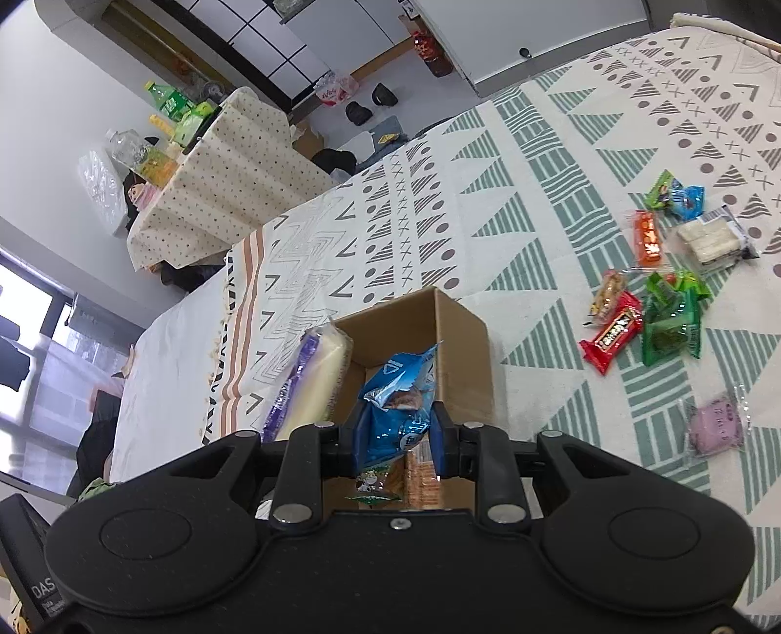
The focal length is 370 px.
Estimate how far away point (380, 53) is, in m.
2.10
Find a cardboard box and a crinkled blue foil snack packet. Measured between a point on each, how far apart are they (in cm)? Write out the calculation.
Cardboard box: at (424, 318), depth ≈ 30.4 cm
Crinkled blue foil snack packet: at (400, 392), depth ≈ 13.4 cm
Offset in the image plane ≈ 3.6 cm
Depth offset = 30.4 − 13.4 = 17.0 cm
Distance = √(offset in the image plane² + depth offset²) = √(3.6² + 17.0²) = 17.4 cm
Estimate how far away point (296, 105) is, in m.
2.86
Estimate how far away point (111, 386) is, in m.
2.04
